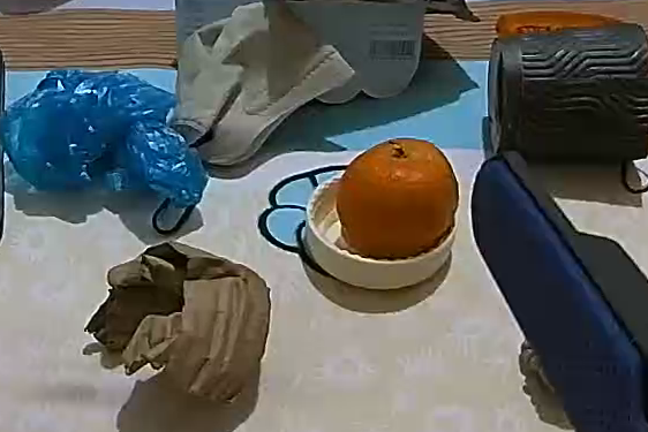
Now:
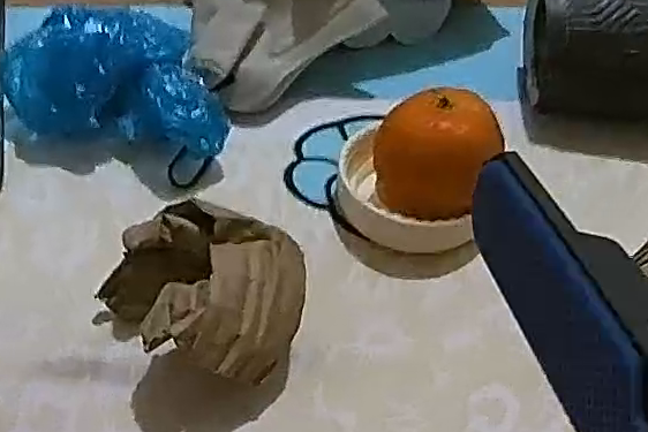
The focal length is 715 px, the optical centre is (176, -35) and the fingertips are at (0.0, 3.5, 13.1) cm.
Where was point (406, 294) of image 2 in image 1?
[369, 326]
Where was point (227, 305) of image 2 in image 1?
[198, 333]
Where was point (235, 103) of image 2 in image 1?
[214, 157]
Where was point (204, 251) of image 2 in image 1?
[179, 287]
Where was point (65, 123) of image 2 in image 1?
[59, 177]
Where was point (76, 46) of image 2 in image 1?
[68, 107]
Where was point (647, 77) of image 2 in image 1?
[604, 122]
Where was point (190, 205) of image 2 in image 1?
[168, 247]
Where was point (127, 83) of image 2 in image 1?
[116, 140]
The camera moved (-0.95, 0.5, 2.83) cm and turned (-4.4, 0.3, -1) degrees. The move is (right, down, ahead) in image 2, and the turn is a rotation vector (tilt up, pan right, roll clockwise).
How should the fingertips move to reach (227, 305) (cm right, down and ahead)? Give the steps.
Match in image 1: (198, 333)
Lens distortion: too large to triangulate
Depth by eye ≈ 17.3 cm
Right of the camera ≈ 1.4 cm
Down from the camera ≈ 9.0 cm
From the fingertips = (right, down, depth) - fingertips = (1.4, 9.0, 17.3) - (0.0, 3.5, 13.1) = (1.4, 5.5, 4.2) cm
Would closing now pinch that exact spot? no
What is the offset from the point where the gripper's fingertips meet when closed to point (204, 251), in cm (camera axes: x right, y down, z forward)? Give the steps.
Match in image 1: (179, 287)
Lens distortion: large, but it mostly cancels out here
Without the rotation = (179, 287) rotated by (4.4, -0.3, 1) degrees = (170, 223)
Shift in x = 170 - 204 = -34 px
Pixels from centre = 170 - 176 = -6 px
Depth = (focal length × move right - pixels from centre × move ahead) / shift = (715 × (-0.95) - (-6) × 2.83) / (-34) = (-679.25 - (-16.98)) / (-34) = -662.27 / (-34) = 19.5 cm
Right of the camera ≈ 0.8 cm
Down from the camera ≈ 8.3 cm
From the fingertips = (right, down, depth) - fingertips = (0.8, 8.3, 19.5) - (0.0, 3.5, 13.1) = (0.8, 4.8, 6.4) cm
Would closing now pinch that exact spot? no
